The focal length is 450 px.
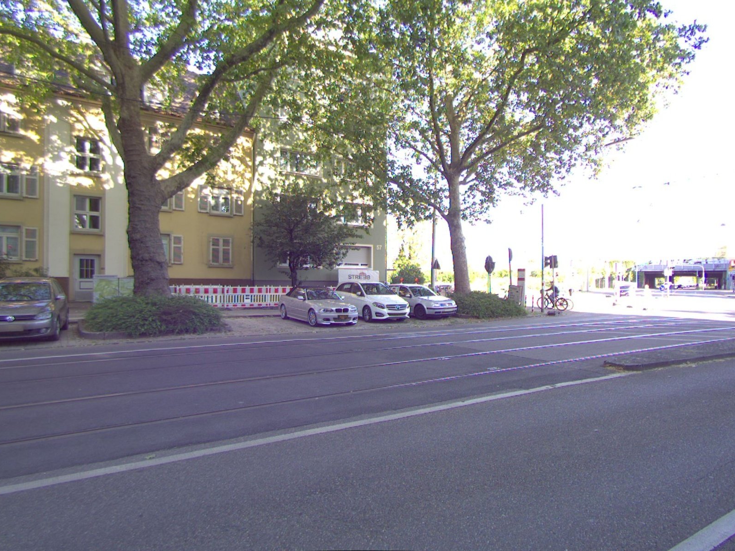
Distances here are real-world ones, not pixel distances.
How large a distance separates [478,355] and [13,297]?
37.6 feet

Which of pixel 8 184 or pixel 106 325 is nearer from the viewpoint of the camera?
pixel 106 325

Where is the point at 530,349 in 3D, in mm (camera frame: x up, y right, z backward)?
(-1468, 3378, -9382)

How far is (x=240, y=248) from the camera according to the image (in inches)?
1088

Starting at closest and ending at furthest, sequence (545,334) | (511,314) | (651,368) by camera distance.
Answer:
(651,368) < (545,334) < (511,314)

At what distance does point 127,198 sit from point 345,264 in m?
18.3

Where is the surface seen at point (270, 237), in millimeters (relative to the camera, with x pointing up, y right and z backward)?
(2205, -5906, -27526)

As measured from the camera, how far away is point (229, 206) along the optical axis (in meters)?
27.3

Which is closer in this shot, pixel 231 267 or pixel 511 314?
pixel 511 314

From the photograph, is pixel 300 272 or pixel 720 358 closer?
pixel 720 358

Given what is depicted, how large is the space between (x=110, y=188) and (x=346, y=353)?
20791 millimetres

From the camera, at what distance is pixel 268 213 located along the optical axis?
25.3m

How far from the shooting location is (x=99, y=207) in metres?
23.4

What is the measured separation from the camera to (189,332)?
13016 mm

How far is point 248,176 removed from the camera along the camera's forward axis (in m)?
28.0

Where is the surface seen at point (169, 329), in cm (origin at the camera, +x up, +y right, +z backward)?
(-149, -568, -1296)

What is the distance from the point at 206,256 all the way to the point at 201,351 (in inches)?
743

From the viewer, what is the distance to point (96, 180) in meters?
23.4

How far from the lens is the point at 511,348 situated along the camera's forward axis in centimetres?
934

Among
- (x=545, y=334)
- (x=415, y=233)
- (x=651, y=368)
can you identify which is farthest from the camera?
(x=415, y=233)

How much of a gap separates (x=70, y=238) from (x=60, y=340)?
14068mm

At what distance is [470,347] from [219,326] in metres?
7.91

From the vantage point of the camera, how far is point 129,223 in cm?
1392
